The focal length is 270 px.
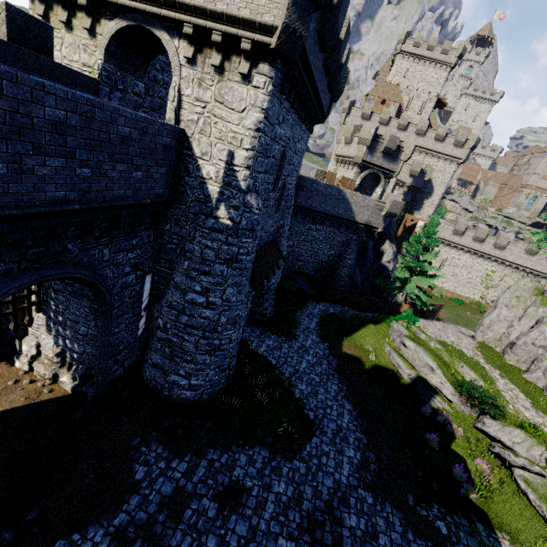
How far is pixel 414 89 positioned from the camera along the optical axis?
5222 centimetres

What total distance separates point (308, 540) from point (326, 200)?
917 inches

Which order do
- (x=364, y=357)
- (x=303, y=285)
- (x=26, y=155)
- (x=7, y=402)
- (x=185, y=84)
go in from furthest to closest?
(x=303, y=285) → (x=364, y=357) → (x=7, y=402) → (x=185, y=84) → (x=26, y=155)

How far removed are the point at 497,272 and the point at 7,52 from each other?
54.2 m

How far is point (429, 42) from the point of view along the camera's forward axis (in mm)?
48875

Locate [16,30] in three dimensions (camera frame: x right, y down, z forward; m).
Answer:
(-7.38, -6.99, 7.86)

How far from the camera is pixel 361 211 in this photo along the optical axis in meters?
27.2

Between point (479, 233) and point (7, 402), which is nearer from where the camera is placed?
point (7, 402)

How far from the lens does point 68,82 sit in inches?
357

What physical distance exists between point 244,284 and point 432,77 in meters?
62.3

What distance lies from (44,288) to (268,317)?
45.5 feet

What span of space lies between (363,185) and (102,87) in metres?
30.6

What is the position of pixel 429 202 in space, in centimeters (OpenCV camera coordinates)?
(2656, -1215, 4656)

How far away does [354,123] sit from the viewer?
45.5 metres

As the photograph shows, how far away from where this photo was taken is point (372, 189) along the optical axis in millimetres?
33031

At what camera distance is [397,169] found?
101 feet

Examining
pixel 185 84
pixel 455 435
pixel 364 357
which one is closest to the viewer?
pixel 185 84

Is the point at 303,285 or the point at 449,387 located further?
the point at 303,285

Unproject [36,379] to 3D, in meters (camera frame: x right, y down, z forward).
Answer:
(-10.18, 4.57, 11.74)

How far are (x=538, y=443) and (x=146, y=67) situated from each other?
24.2 meters

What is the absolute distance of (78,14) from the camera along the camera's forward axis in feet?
31.6

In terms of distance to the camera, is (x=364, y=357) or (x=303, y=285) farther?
(x=303, y=285)

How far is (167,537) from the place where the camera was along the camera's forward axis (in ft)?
26.9
